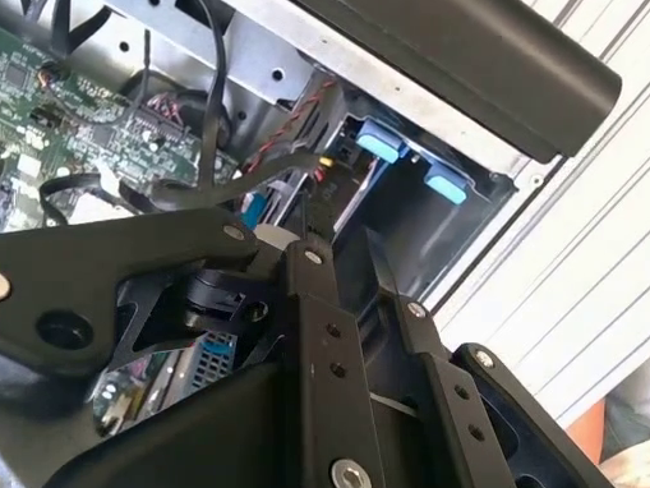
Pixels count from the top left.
In terms of depth, which comes first from the camera: the spot at pixel x=649, y=17 or the spot at pixel x=137, y=268? spot at pixel x=137, y=268
In terms of depth, which comes first from the camera: the spot at pixel x=493, y=357 or the spot at pixel x=13, y=1? spot at pixel x=493, y=357
please estimate depth for the spot at pixel x=231, y=139
Give it in meters. 0.335
How far does the spot at pixel x=82, y=53 lie from the point of view of this shot? Give it in meters. 0.312
What's the depth to the spot at pixel x=8, y=32? Give it in meters. 0.297
